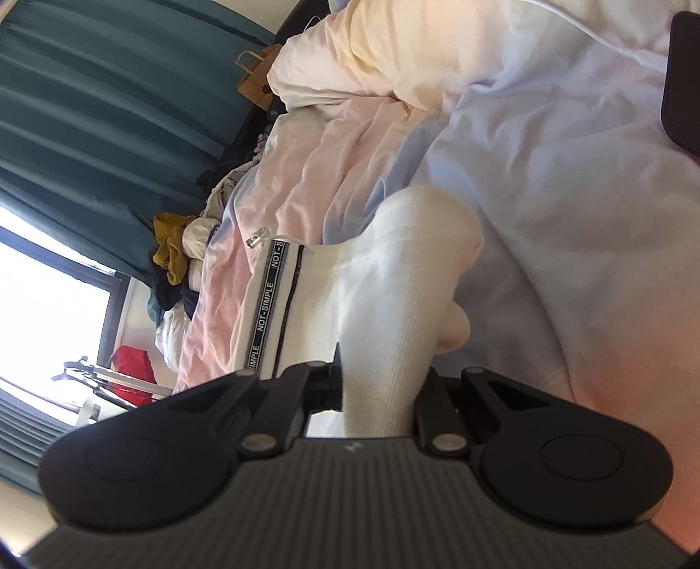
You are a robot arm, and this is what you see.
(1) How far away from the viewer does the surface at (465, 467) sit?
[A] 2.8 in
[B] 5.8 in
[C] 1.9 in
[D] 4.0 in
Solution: C
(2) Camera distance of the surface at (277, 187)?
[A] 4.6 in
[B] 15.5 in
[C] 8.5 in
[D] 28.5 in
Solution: B
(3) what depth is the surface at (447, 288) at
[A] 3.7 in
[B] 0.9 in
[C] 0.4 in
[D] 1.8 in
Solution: A
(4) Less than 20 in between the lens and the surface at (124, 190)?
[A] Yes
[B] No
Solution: B
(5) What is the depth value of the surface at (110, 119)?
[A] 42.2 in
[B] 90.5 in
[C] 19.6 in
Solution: A
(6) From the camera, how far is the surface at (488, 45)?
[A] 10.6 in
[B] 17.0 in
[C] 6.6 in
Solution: C
